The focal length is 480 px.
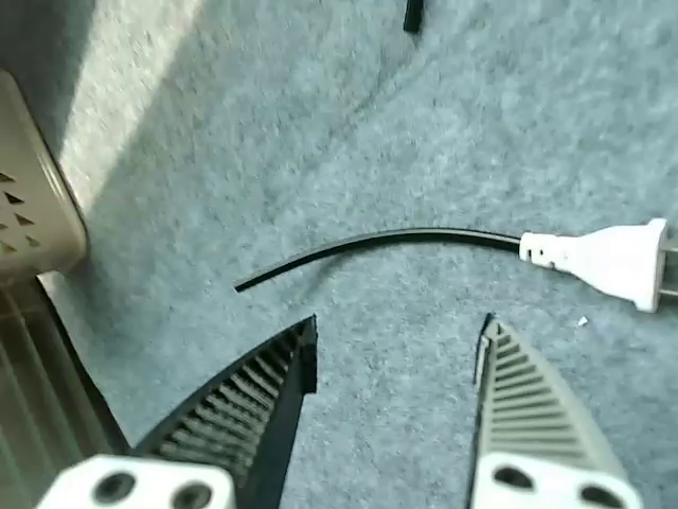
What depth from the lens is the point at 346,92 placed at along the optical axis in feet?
0.59

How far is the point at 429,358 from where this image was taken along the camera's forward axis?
19.1 cm

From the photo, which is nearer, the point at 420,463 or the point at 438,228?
the point at 438,228

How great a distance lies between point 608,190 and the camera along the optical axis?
13.8 cm

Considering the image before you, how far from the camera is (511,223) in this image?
15.7 cm

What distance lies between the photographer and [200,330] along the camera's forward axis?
0.29m

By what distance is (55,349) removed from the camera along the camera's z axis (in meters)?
0.43

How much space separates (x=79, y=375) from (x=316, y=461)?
0.28 m

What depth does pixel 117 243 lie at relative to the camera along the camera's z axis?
0.32 metres

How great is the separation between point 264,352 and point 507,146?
99 millimetres

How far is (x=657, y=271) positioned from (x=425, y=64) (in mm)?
94

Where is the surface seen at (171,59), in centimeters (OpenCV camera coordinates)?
(-8.2, -9.6, 23.6)

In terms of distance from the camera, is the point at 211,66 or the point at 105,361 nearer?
the point at 211,66

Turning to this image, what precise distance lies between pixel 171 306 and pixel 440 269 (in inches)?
7.47

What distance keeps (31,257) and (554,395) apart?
33.2 centimetres

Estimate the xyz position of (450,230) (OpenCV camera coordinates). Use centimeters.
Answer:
(4.0, -0.9, 16.9)

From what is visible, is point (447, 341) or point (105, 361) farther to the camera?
point (105, 361)

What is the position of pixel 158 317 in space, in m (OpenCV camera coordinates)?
(-0.117, 0.041, 0.313)

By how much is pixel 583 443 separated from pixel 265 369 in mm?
63

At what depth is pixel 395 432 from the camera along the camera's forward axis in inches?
8.37

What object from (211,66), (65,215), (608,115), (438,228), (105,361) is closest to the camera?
(608,115)

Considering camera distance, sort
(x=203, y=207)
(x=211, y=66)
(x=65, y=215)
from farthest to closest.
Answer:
(x=65, y=215) > (x=203, y=207) > (x=211, y=66)

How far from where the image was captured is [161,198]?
10.78 inches
